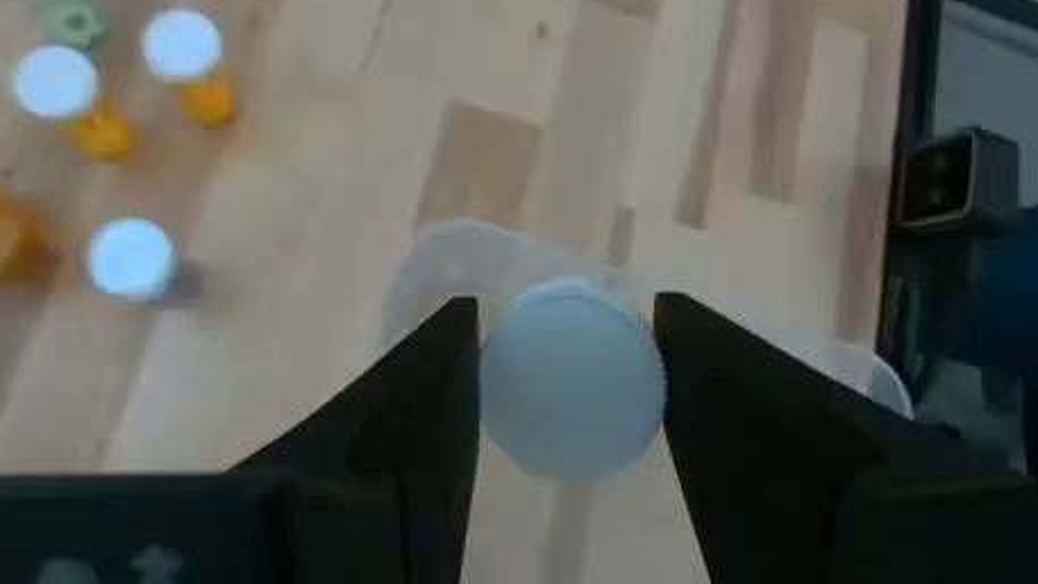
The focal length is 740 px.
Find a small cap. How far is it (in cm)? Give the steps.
Pixel: (180, 35)
Edges: (141, 45), (221, 45)
Span in pixels = 221 - 141 = 80 px
Physical span: about 2.8 cm
Distance = focal length * physical span / span in pixels = 740 * 2.8 / 80 = 25.9 cm
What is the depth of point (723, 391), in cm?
8.0
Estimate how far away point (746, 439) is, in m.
0.074
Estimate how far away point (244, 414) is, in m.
0.297
